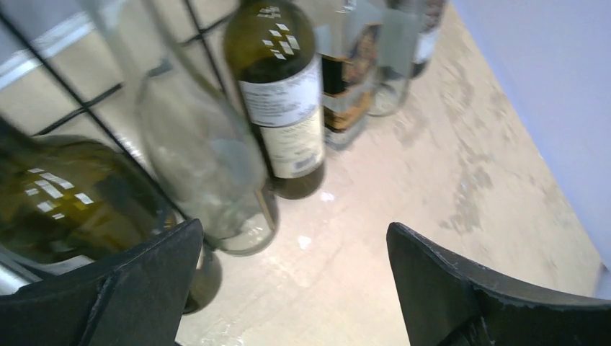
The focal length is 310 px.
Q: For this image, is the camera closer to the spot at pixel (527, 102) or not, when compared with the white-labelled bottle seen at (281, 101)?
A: No.
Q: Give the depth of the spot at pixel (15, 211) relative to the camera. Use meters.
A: 0.15 meters.
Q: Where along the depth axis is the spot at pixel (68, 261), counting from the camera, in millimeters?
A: 168 millimeters.
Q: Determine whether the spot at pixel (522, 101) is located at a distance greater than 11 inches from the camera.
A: Yes.
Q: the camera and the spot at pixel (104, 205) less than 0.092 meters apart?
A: No.
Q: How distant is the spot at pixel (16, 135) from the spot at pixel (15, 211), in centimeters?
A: 4 centimeters.
